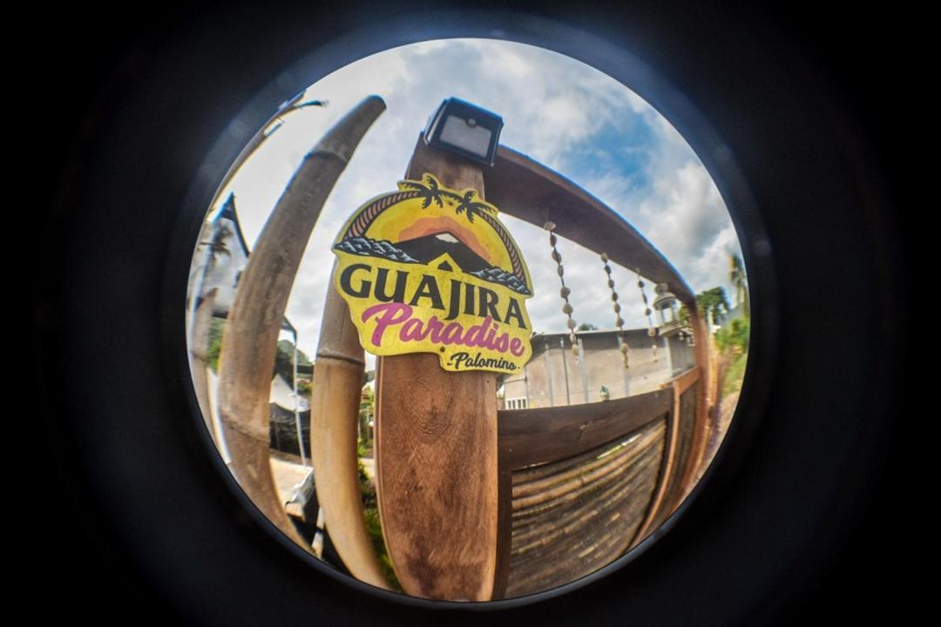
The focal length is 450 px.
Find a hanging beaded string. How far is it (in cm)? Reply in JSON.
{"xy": [564, 288], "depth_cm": 149.7}
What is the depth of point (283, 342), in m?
1.362
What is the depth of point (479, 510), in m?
1.449
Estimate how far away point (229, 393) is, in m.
1.366
